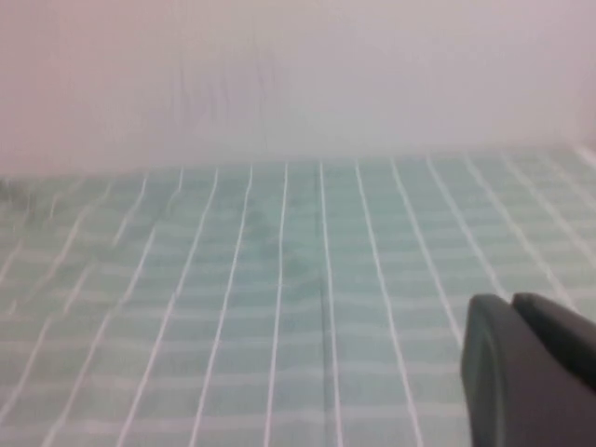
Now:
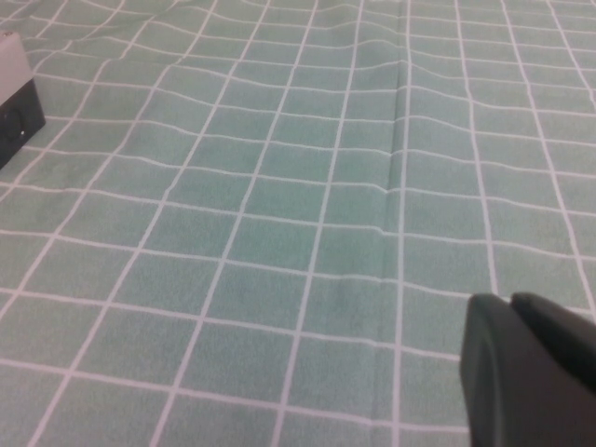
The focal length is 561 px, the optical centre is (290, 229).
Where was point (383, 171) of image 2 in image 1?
[319, 391]
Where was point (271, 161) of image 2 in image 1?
[212, 400]
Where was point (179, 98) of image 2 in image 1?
[120, 346]
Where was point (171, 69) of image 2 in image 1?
[112, 316]
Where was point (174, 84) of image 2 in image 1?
[115, 332]
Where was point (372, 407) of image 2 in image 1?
out of view
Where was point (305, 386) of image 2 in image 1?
out of view
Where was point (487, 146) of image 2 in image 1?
[411, 345]
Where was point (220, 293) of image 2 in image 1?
out of view
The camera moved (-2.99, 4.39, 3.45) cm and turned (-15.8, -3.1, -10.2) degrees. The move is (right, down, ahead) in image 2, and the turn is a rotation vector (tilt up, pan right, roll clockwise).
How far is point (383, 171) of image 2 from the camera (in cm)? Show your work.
Match in image 1: (319, 391)
Lens distortion: small
Corrected for the turn = (319, 391) rotated by (15.8, 3.1, 10.2) degrees = (333, 238)
Shift in y = 238 - 171 = 67 px
Pixels from centre = 238 - 229 = 9 px
Depth = (focal length * move down - pixels from centre * move ahead) / shift = (561 * 4.39 - 9 * 3.45) / 67 = (2462.79 - 31.05) / 67 = 2431.74 / 67 = 36.3 cm
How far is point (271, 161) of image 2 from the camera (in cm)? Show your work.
Match in image 1: (212, 400)
Lens distortion: small
Corrected for the turn = (212, 400) rotated by (15.8, 3.1, 10.2) degrees = (231, 228)
Shift in y = 228 - 161 = 67 px
Pixels from centre = 228 - 229 = -1 px
Depth = (focal length * move down - pixels from centre * move ahead) / shift = (561 * 4.39 - (-1) * 3.45) / 67 = (2462.79 - (-3.45)) / 67 = 2466.24 / 67 = 36.8 cm
